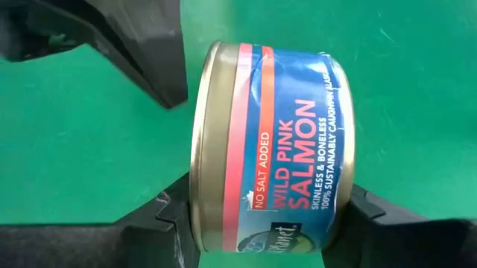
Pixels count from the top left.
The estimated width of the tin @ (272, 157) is 4.7 centimeters.
